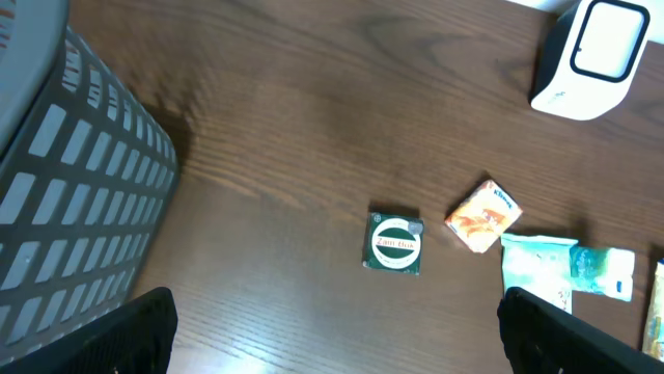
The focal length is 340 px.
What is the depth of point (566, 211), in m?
0.427
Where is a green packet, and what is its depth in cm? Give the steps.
Pixel: (550, 265)
Opposite edges: (565, 294), (568, 239)
Size in pixels = √((568 - 565)² + (294 - 239)²) = 55 px
Real size ≈ 6.5 cm
Distance = focal length × real size / size in pixels = 340 × 6.5 / 55 = 40.2 cm
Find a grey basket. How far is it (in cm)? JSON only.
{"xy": [88, 162], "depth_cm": 21.2}
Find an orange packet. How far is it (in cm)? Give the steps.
Pixel: (488, 213)
Opposite edges: (461, 239), (507, 194)
Size in pixels = √((507 - 461)² + (239 - 194)²) = 64 px
Real size ≈ 7.5 cm
Distance = focal length × real size / size in pixels = 340 × 7.5 / 64 = 39.8 cm
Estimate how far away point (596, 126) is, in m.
0.447
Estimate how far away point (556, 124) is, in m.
0.444
